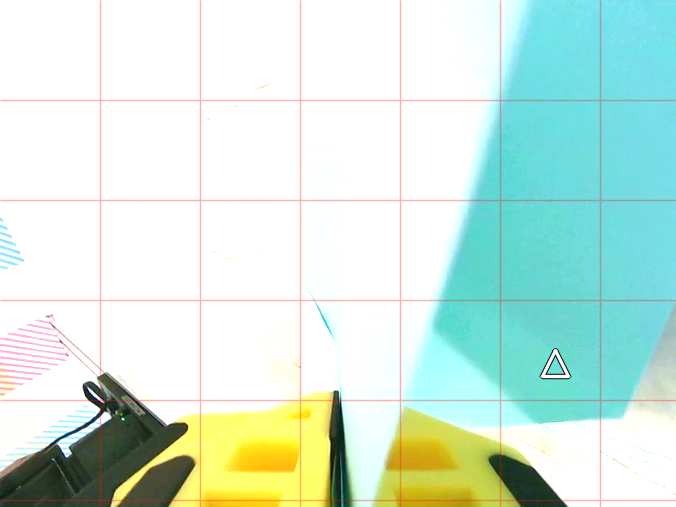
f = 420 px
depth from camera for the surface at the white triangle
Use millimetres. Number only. 89
